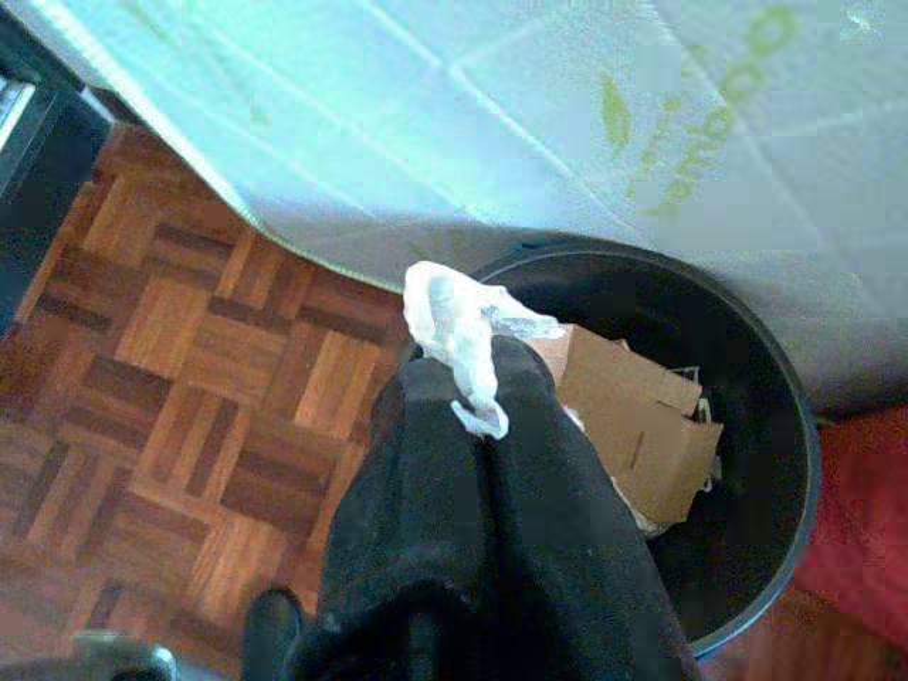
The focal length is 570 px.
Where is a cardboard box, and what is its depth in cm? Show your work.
Location: (632, 405)
Edges: (590, 332), (694, 493)
Size in the image = √((694 − 590)² + (493 − 332)²) = 192 px
Physical size ≈ 16.0 cm
Distance = focal length × physical size ÷ size in the image = 570 × 16.0 ÷ 192 = 47.5 cm
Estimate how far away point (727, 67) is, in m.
0.249
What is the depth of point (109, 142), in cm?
85.0
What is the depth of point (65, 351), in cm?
79.1
